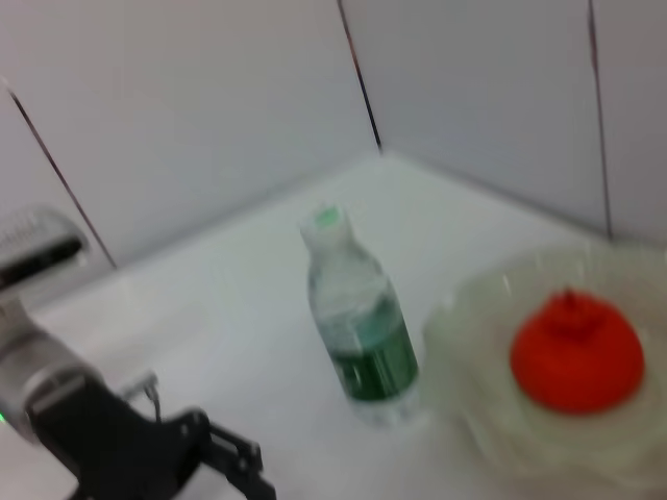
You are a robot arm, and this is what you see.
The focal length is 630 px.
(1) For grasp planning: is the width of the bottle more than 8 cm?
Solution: No
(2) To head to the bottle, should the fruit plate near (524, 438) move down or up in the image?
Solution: up
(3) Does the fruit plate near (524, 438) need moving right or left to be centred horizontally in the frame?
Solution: left
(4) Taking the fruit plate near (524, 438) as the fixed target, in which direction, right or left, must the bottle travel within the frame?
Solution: right
